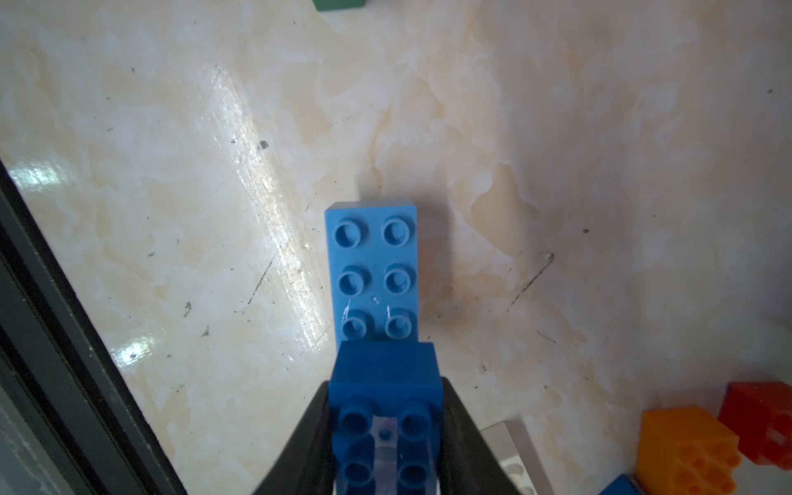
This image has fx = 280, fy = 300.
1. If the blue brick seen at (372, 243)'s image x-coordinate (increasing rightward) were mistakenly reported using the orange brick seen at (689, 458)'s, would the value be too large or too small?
too large
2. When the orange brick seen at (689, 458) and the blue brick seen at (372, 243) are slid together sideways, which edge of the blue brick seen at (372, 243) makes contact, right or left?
right
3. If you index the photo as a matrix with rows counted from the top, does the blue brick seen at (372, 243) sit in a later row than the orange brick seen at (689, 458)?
no
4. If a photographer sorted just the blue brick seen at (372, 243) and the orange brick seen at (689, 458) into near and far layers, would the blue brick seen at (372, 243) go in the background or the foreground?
the foreground
